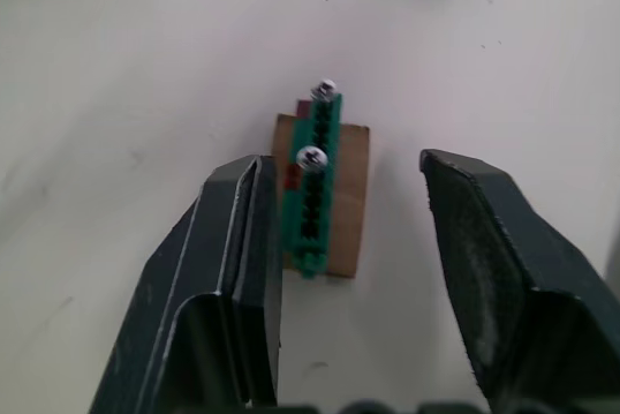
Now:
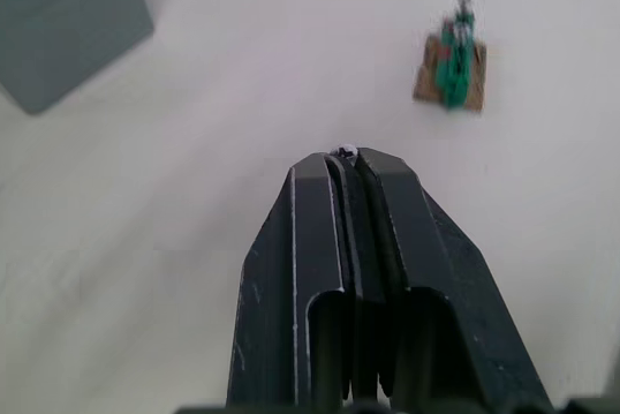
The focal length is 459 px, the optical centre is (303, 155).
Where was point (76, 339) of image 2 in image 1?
[33, 247]
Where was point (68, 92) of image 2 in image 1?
out of view
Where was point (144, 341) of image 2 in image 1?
[113, 245]
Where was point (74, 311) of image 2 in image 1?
[27, 218]
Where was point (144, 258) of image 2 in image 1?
[105, 157]
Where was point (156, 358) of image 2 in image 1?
[127, 261]
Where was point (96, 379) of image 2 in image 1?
[60, 288]
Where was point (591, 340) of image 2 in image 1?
[595, 216]
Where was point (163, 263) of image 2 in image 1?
[127, 161]
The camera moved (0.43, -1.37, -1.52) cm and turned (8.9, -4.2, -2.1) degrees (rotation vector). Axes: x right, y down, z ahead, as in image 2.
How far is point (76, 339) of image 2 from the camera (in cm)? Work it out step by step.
Match in image 1: (33, 247)
Lens distortion: small
With the camera's turn undone = (33, 247) rotated by (-8.9, 4.2, 2.1) degrees = (62, 309)
Shift in y = 309 - 339 = -30 px
Pixels from centre = 309 - 155 = 154 px
Depth = (focal length × move down - pixels from centre × move ahead) / shift = (459 × (-1.37) - 154 × (-1.52)) / (-30) = (-628.83 - (-234.08)) / (-30) = -394.75 / (-30) = 13.2 cm
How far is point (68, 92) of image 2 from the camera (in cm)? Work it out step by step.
Match in image 1: out of view, so can't triangulate
Estimated depth ≈ 18.1 cm
